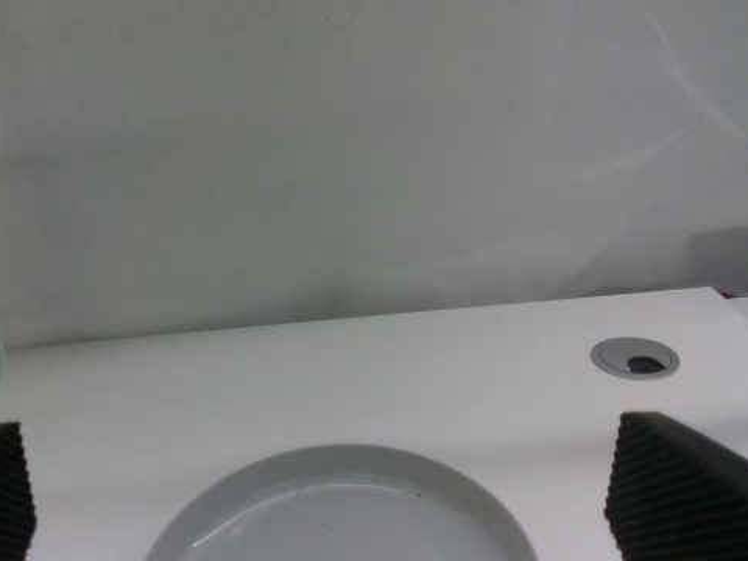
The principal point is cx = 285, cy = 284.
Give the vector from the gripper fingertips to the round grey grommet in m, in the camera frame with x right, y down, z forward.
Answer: (0.236, 0.020, 0.381)
